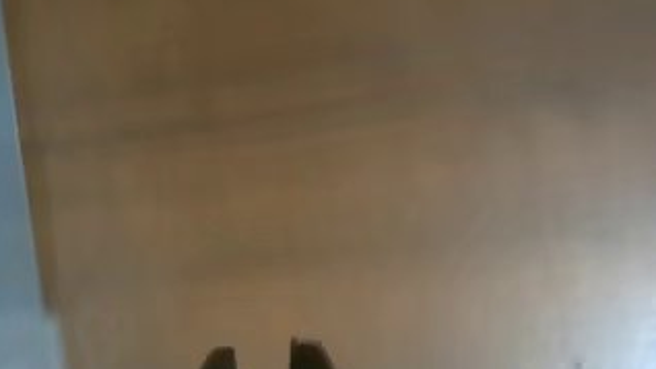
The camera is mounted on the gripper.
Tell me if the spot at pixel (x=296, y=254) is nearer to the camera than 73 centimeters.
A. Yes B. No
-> A
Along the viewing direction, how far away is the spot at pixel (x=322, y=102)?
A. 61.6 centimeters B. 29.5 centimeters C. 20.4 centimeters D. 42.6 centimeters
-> B
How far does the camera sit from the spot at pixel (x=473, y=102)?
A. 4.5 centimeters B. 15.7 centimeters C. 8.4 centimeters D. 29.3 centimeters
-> D
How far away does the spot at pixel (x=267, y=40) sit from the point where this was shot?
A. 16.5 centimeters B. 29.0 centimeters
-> B
